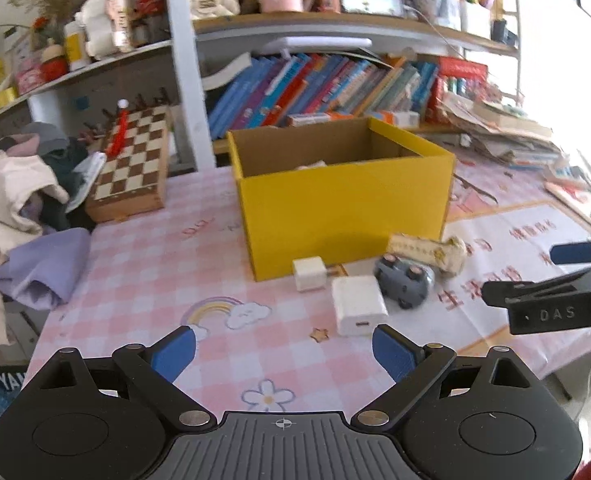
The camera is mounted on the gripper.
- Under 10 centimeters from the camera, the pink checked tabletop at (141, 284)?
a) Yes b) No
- b
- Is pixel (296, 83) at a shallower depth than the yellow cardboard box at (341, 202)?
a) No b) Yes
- a
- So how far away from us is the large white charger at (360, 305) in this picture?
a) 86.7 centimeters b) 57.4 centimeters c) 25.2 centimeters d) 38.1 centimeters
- c
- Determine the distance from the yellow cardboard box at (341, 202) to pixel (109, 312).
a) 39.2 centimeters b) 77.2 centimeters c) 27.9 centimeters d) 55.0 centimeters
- c
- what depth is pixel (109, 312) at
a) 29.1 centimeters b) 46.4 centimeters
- a
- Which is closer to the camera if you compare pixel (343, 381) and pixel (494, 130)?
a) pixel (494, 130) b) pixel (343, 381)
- b
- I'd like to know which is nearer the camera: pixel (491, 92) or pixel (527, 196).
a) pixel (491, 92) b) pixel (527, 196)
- b
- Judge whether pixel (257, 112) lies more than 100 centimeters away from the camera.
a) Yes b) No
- b
